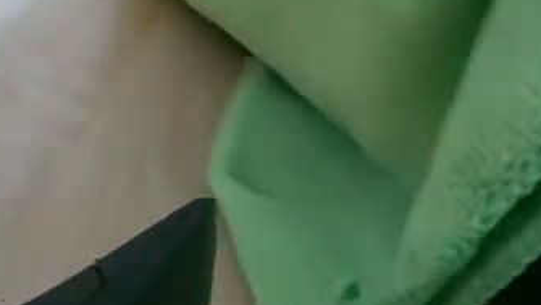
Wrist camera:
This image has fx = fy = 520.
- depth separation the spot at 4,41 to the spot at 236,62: 6.7 centimeters
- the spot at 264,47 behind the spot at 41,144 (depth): 4.1 centimeters
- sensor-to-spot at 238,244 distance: 19.1 centimeters
